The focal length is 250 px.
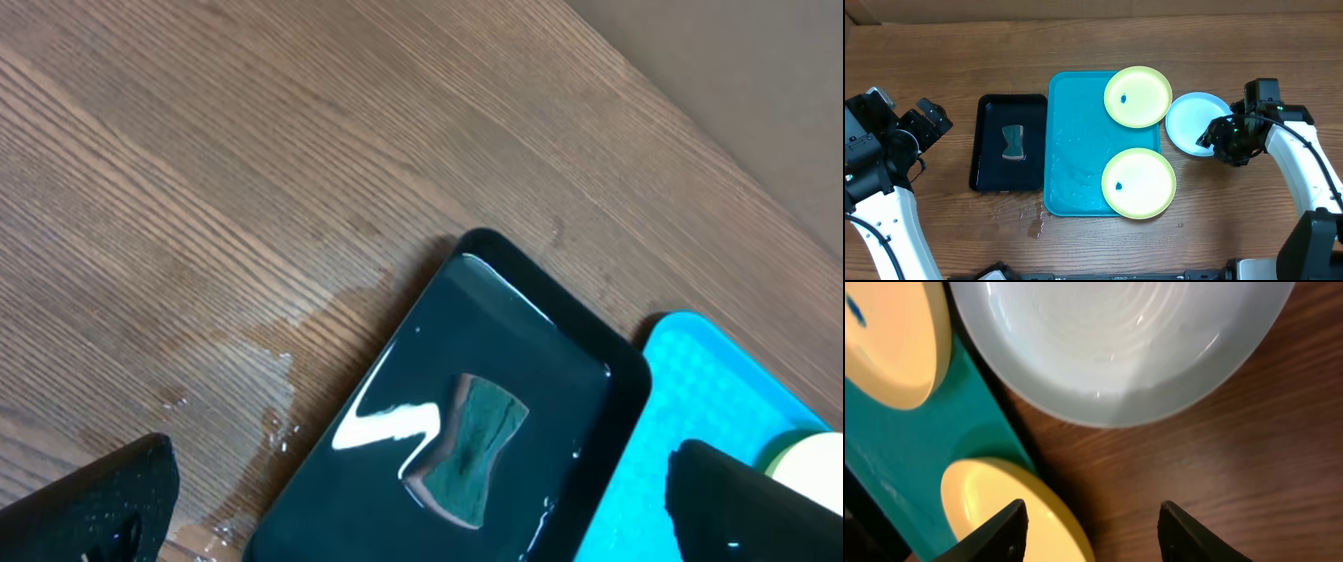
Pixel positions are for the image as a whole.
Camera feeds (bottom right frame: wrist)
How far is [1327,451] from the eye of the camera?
137 millimetres

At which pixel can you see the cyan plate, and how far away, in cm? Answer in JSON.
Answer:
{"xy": [1117, 344], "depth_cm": 15.4}

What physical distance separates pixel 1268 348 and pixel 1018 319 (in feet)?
0.485

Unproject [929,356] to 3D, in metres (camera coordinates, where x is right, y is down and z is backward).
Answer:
(-0.138, -0.055, -0.213)

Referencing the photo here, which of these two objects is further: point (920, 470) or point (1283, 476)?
point (920, 470)

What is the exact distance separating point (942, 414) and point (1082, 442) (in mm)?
147

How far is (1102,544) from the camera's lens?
23.5 cm

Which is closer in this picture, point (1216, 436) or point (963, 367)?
point (1216, 436)

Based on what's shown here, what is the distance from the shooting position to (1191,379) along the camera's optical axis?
0.471ft

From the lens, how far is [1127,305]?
0.468 ft

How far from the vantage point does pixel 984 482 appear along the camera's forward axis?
25.4 centimetres

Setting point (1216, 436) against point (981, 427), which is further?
point (981, 427)

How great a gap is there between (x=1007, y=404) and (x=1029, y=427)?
2.6cm

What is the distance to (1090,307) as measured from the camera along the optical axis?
0.150 m

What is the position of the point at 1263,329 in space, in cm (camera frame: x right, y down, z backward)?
(8.2, -4.4, -11.9)

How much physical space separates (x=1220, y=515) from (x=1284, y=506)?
0.127 ft

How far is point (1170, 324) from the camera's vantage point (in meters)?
0.139

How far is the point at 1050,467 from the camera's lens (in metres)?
0.219
